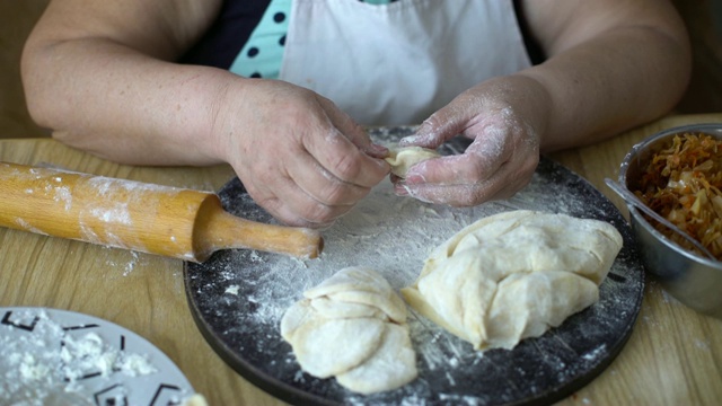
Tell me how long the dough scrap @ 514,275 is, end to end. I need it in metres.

In the real world, the longest dimension of the dough scrap @ 514,275 is about 0.190 metres.

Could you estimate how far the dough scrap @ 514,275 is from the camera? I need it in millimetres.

Seen from the camera, the dough scrap @ 514,275 lies at a depth of 992 millimetres.

